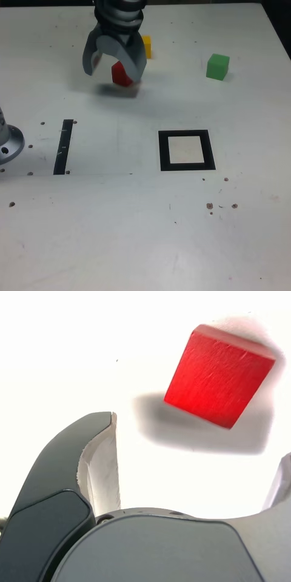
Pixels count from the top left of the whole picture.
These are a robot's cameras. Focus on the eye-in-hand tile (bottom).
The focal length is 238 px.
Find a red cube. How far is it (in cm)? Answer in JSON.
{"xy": [219, 376], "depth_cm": 12.4}
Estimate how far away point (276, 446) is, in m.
0.16
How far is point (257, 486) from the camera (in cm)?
18.4
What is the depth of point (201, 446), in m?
0.19
